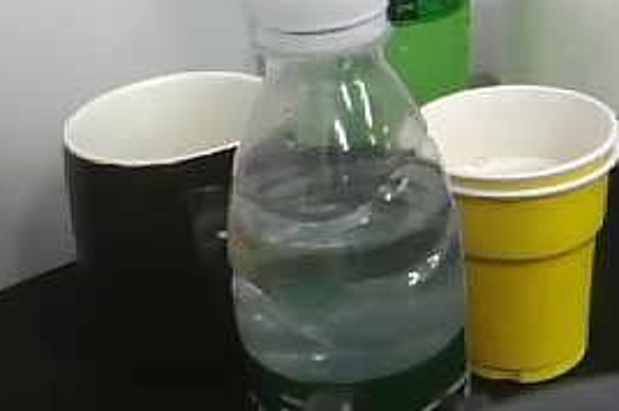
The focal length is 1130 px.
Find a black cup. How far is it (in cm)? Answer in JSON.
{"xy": [169, 322], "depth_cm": 38.0}
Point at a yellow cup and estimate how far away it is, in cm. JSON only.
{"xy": [518, 178], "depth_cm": 34.5}
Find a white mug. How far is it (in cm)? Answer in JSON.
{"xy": [599, 28], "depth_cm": 50.0}
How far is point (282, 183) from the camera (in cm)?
26.2
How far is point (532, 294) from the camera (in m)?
0.367
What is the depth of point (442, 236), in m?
0.273
